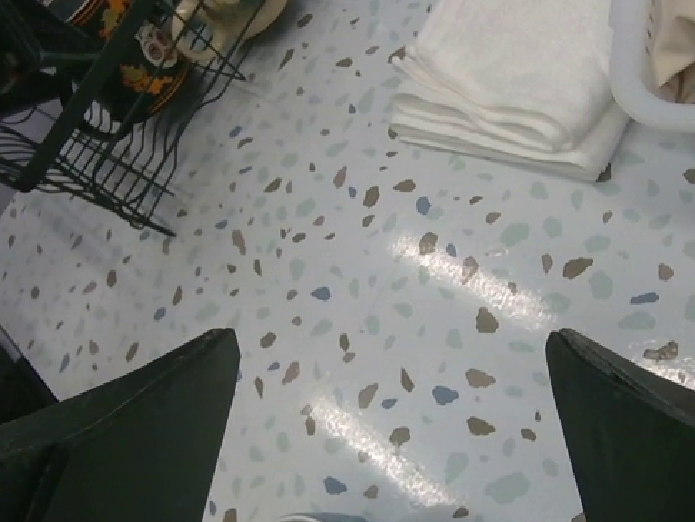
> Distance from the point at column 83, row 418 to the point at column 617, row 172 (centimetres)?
approximately 35.8cm
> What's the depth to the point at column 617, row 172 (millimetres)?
approximately 360mm
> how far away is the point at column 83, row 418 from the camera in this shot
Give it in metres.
approximately 0.090m
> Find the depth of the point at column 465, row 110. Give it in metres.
approximately 0.401m
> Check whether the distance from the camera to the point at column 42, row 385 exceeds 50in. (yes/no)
no
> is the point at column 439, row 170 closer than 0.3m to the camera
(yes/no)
no
